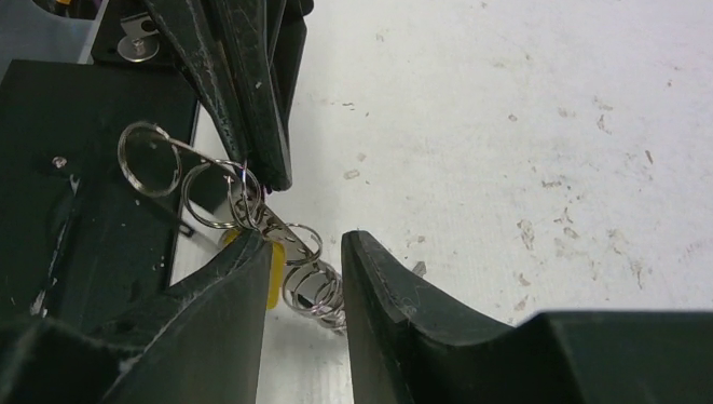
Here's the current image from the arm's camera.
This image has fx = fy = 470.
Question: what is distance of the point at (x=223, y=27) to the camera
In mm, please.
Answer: 128 mm

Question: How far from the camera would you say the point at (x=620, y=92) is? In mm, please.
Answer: 416 mm

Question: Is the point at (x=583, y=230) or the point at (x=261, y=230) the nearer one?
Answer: the point at (x=261, y=230)

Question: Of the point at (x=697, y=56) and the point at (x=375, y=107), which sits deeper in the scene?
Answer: the point at (x=697, y=56)

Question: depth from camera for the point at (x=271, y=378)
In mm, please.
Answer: 247 mm

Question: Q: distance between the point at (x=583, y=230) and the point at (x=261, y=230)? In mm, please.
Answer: 263 mm

